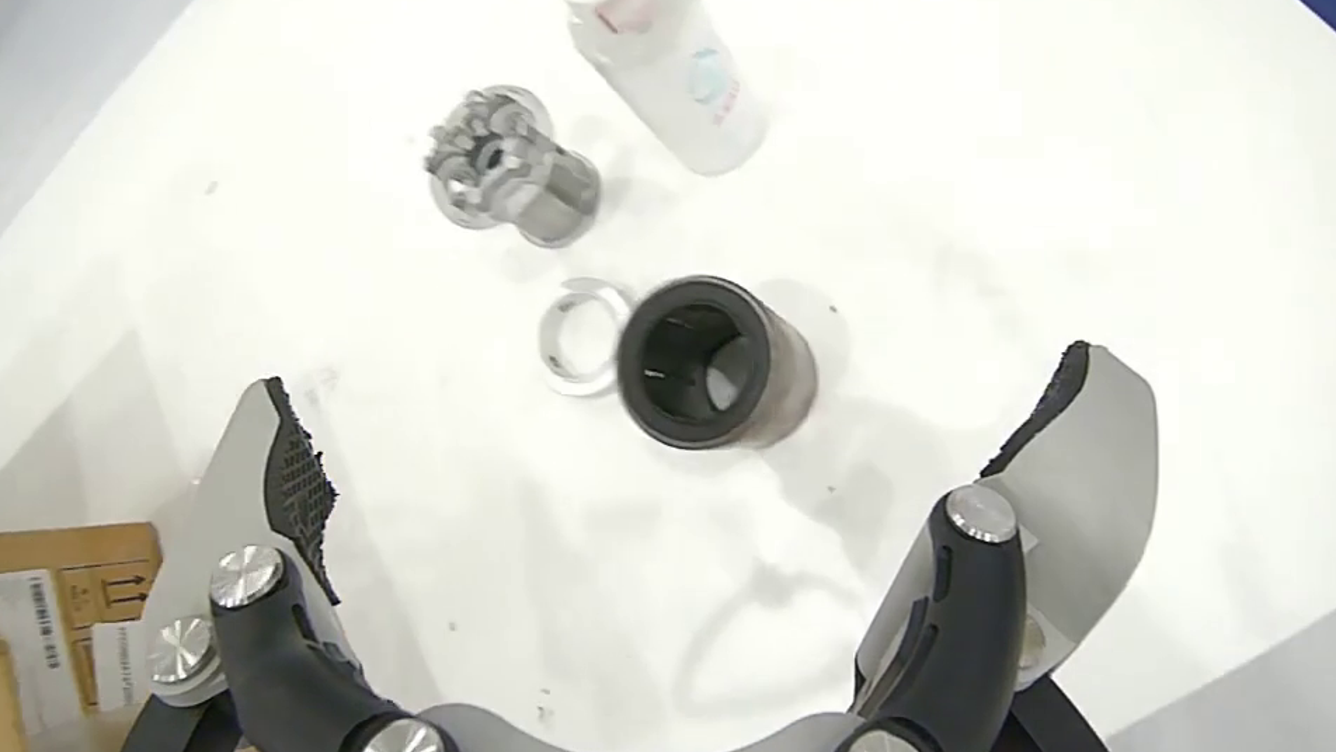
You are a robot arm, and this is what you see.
What's the distance between the white worktop located at (1074, 90) and the white spray bottle located at (658, 45)? Give it in meters. Tell me briefly. -> Somewhere around 0.15 meters.
I'd like to know the width of the squat metal fitting located at (510, 163). Give it in meters. Tell me briefly. -> Around 0.05 meters, I'd say.
Tell me the distance between the short black cylindrical sleeve located at (717, 371) and the squat metal fitting located at (510, 163). Give it in meters. Tell me briefly. -> Roughly 0.11 meters.
Quick one: the short black cylindrical sleeve located at (717, 371) or the white spray bottle located at (658, 45), which is farther out from the camera? Tell me briefly. -> That would be the short black cylindrical sleeve.
How long is the squat metal fitting located at (510, 163) in reality? Give it in meters. Tell me briefly. -> It's 0.07 meters long.
